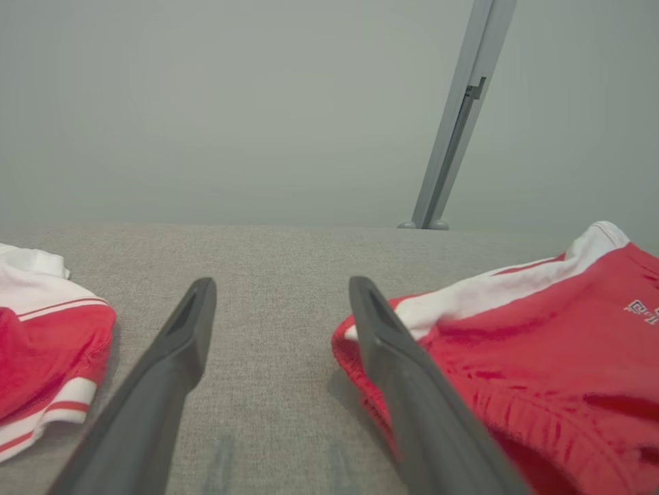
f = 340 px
How far does the spot at [83, 24] sit from the grey metal post located at [454, 123]? No need to be exact.
Answer: Roughly 24 inches.
Which one's nearer, the grey metal post located at [454, 123] or the spot at [110, 256]?
Answer: The spot at [110, 256], it seems.
Say which is nearer to the lens: the spot at [83, 24] or the spot at [581, 29].
Answer: Going with the spot at [83, 24].
Given the spot at [185, 151] and the spot at [551, 212], return the one closer to the camera.
Answer: The spot at [185, 151], by the look of it.
Which is nearer to the camera, would you say: the spot at [616, 273] or the spot at [476, 288]?
Answer: The spot at [476, 288] is nearer the lens.
